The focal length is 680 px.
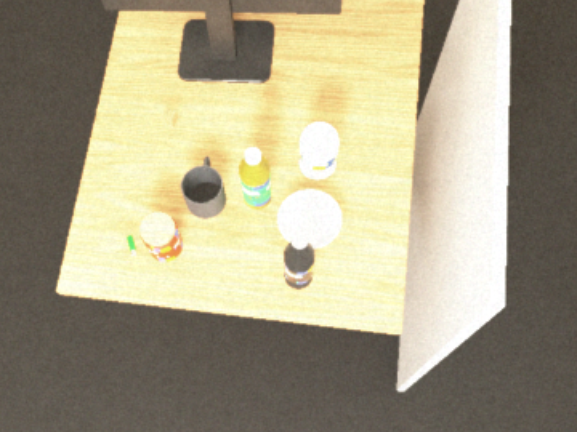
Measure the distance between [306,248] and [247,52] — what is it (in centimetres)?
59.6

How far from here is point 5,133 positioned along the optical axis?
2376 millimetres

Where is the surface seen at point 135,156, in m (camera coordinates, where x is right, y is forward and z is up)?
(-0.348, 1.536, 0.137)

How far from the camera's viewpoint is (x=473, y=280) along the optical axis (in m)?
1.240

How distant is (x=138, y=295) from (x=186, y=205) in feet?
0.723

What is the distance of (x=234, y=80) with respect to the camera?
1596mm

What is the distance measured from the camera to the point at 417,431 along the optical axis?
199.8 cm

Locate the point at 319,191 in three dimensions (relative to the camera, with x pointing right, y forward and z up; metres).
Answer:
(0.063, 1.451, 0.051)

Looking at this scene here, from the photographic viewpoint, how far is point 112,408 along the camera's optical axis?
2.016 metres

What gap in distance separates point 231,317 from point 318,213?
0.764 meters

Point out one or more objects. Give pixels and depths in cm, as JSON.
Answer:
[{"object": "bottle", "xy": [255, 180], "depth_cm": 135.4}, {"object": "bowl", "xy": [310, 216], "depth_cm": 147.4}, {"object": "jar", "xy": [161, 236], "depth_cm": 134.6}]

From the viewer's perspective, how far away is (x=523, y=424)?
2.007 m

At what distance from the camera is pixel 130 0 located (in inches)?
57.98

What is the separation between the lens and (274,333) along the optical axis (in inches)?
82.89
